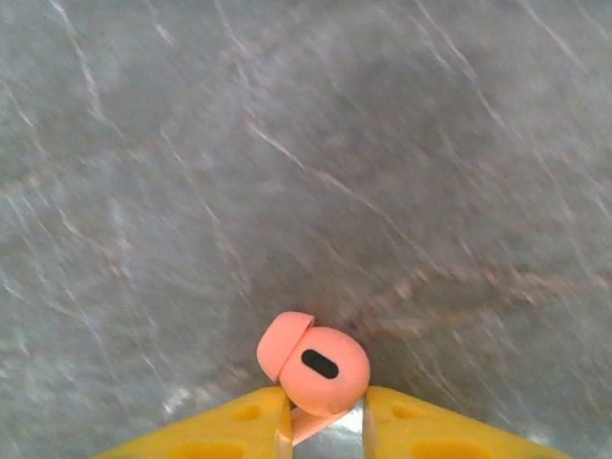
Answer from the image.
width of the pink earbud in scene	16mm
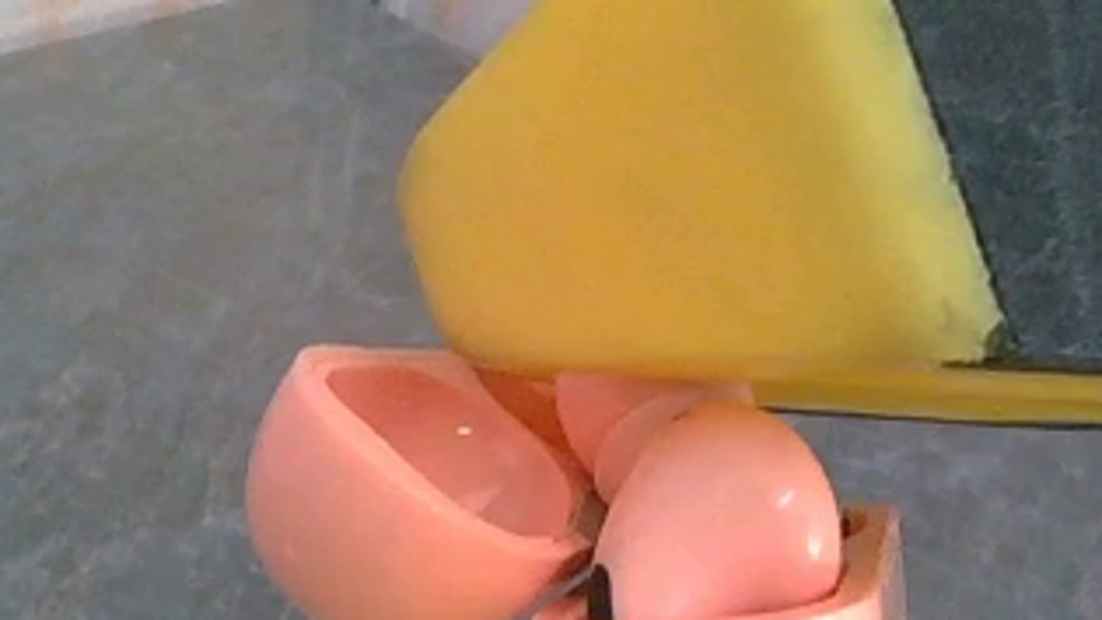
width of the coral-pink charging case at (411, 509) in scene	20mm
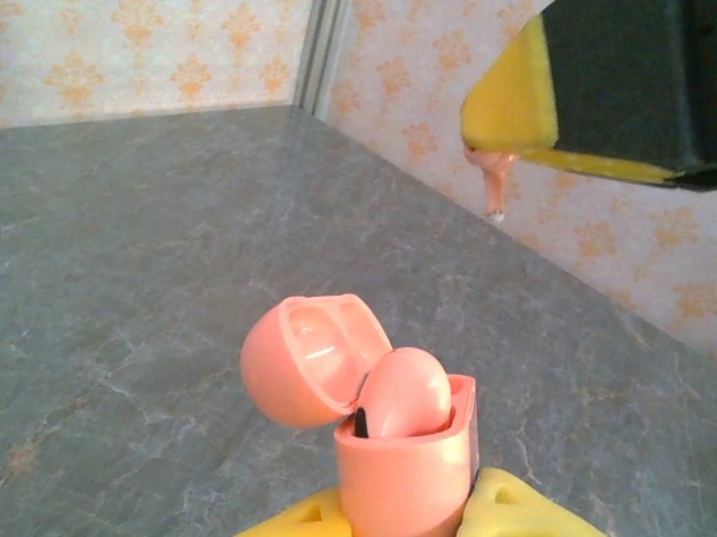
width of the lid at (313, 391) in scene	20mm
